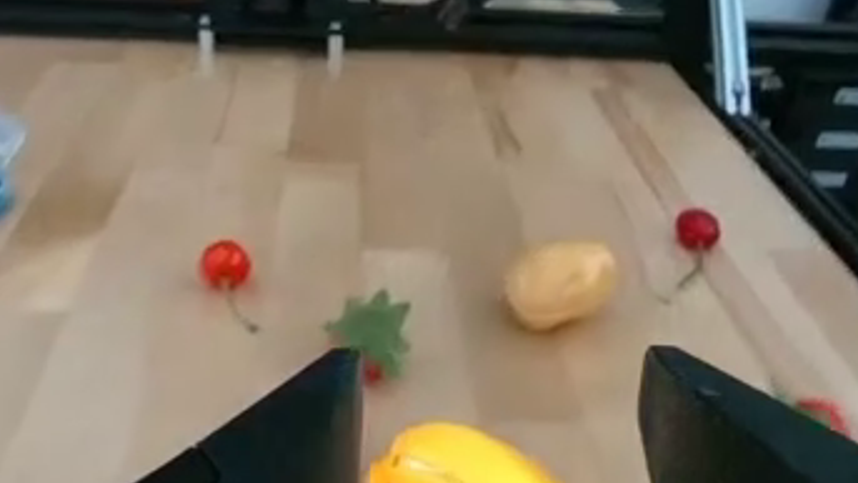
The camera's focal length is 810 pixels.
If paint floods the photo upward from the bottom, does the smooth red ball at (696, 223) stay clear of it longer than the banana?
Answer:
Yes
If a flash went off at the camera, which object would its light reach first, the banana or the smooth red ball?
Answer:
The banana
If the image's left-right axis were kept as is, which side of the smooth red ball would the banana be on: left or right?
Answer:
Left
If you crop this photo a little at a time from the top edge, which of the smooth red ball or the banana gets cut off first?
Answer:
The smooth red ball
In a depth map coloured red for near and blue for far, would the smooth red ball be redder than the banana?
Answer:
No
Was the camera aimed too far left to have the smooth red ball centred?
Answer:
Yes
